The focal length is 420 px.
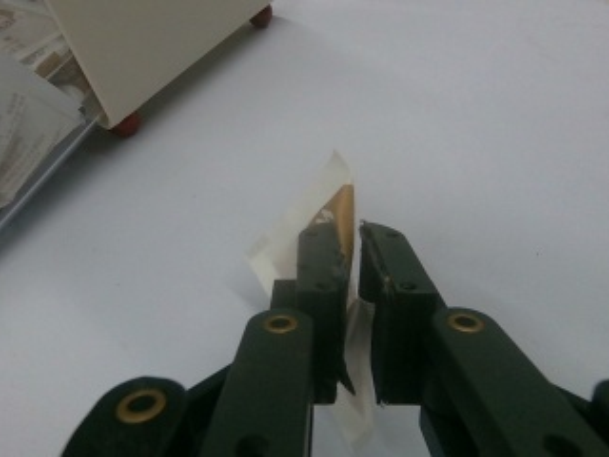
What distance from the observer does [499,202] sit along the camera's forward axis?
16.9 cm

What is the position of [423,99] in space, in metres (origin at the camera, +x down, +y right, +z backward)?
(-0.066, 0.062, -0.213)

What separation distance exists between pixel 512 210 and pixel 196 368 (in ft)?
0.443

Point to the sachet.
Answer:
[333,210]

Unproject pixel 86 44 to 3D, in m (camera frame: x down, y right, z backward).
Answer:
(-0.073, -0.086, -0.164)

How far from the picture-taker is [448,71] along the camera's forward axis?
8.91 inches

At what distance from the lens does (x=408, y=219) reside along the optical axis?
167mm

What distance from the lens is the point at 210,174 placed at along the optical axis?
0.191 metres

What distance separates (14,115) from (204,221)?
0.079 meters

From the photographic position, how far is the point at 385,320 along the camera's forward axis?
76 millimetres

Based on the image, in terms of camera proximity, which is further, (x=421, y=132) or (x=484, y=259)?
(x=421, y=132)

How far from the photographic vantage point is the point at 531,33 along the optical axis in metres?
0.244

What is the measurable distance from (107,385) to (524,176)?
0.594 feet

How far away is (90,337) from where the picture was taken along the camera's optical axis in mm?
147

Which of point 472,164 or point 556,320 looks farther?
point 472,164

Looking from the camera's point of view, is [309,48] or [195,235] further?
[309,48]

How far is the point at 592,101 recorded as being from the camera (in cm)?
20.3

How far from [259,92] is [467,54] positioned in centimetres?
12.1
